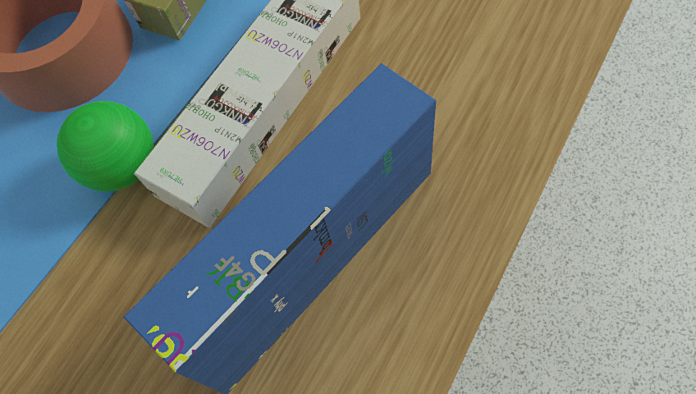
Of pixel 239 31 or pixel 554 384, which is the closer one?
pixel 239 31

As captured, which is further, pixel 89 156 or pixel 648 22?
pixel 648 22

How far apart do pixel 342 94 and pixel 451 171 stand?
0.09 m

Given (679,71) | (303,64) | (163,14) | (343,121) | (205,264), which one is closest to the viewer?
(205,264)

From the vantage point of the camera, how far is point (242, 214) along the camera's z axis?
299 mm

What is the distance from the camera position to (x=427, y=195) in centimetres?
38.9

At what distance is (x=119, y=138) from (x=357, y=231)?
0.498 feet

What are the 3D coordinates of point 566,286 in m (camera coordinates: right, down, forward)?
(0.342, 0.139, 0.966)

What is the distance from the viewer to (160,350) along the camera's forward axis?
27.5 centimetres

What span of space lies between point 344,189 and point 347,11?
0.18 metres

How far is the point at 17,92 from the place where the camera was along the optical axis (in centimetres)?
41.8

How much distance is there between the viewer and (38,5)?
46.3 centimetres

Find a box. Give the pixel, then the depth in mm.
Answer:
(290,234), 293 mm

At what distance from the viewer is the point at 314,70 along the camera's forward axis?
423 millimetres

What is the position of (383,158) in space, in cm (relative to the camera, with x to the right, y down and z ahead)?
(1.8, -1.9, 31.0)

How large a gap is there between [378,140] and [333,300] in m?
0.11

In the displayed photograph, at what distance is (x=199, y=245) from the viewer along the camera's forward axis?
0.29m

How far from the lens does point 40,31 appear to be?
47.1 cm
